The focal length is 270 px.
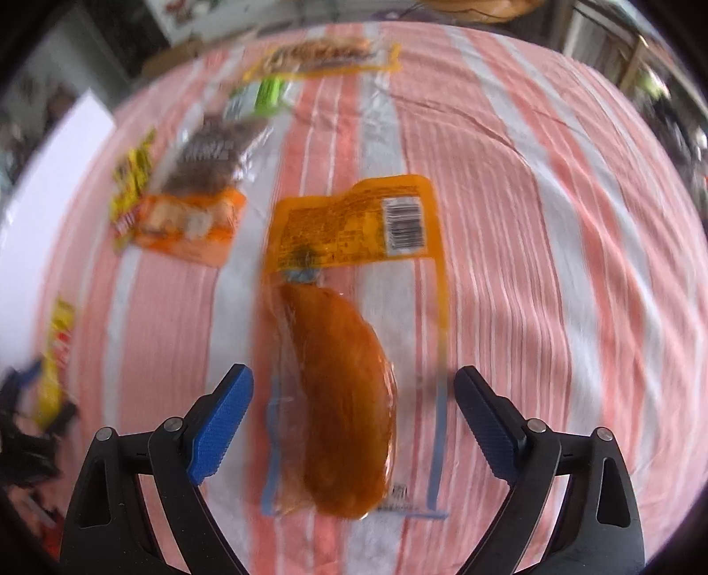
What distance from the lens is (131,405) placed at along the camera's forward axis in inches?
4.94

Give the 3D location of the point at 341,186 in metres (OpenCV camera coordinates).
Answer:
(-0.005, -0.061, 0.147)

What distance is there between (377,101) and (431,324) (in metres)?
0.165

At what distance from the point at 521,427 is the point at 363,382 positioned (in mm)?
62

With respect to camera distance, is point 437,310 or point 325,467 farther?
point 437,310

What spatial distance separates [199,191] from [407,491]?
207mm

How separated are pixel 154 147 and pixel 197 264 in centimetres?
18.5

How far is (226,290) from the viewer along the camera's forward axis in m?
0.138

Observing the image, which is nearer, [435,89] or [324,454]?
[324,454]

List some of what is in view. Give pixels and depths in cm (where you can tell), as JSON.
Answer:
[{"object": "clear pouch", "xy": [350, 354]}, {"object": "dark packet", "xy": [212, 155], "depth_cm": 15.2}, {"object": "long orange-edged pouch", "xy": [323, 55]}, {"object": "small orange packet", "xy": [190, 220], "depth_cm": 15.1}]

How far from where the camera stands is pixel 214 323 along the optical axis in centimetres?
13.3

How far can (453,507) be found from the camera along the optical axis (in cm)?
9.2

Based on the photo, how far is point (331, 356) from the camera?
0.111 meters

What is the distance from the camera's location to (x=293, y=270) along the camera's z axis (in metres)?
0.135

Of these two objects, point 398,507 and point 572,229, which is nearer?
point 398,507

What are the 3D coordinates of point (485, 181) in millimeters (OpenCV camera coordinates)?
(79, -66, 137)

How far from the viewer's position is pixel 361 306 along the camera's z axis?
0.126 metres

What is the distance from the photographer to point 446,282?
4.86 inches
